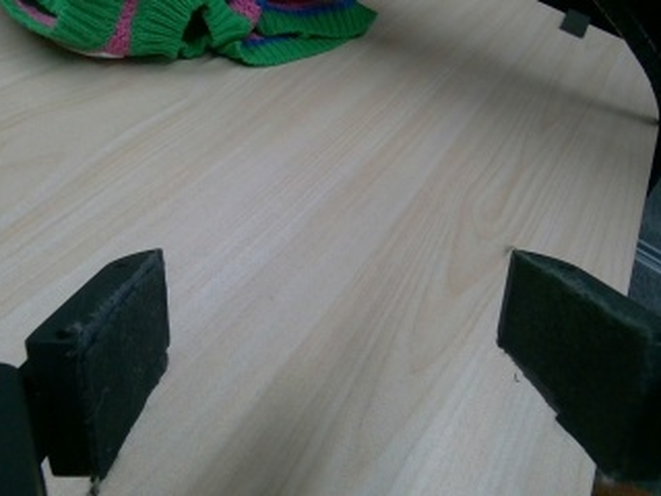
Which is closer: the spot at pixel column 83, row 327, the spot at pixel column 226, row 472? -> That's the spot at pixel column 83, row 327.
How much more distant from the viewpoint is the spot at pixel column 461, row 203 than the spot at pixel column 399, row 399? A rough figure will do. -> Just about 3 inches.
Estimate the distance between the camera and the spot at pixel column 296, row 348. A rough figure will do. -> The depth is 6 inches.
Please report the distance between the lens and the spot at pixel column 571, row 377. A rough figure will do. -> The spot at pixel column 571, row 377 sits about 3 inches away.
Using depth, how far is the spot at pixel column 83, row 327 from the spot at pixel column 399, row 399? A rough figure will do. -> It comes to 5 inches.
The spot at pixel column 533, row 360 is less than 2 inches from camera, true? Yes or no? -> no
